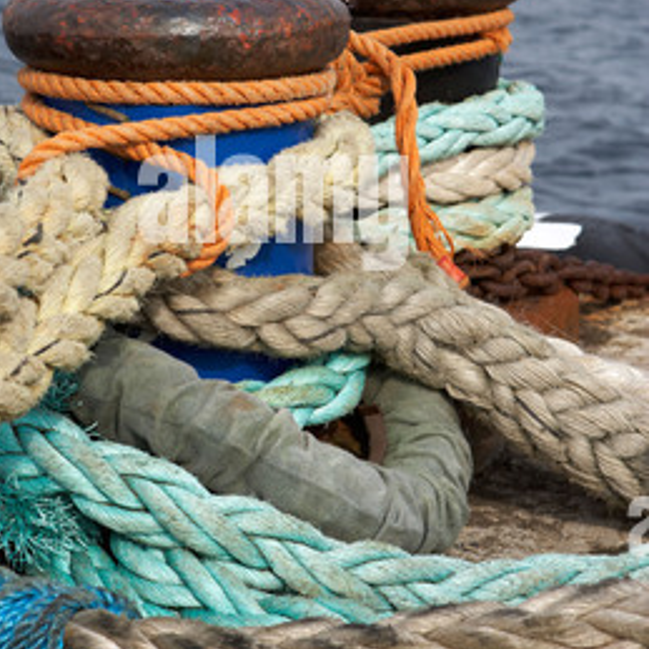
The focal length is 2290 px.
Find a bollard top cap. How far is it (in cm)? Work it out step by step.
Pixel: (176, 26)
Edges: (3, 26), (349, 28)
Size in the image = sqrt((349 - 3)^2 + (28 - 26)^2) = 346 px
True size: about 33.5 cm
Distance = focal length * true size / size in the image = 2290 * 33.5 / 346 = 221.7 cm
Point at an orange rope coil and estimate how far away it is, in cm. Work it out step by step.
Pixel: (269, 111)
Edges: (23, 161), (509, 41)
Size in the image = sqrt((509 - 23)^2 + (161 - 41)^2) = 501 px
True size: about 50.3 cm
Distance = focal length * true size / size in the image = 2290 * 50.3 / 501 = 229.9 cm
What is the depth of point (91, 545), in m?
2.117
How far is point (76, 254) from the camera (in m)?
2.117
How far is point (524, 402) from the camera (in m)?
2.330
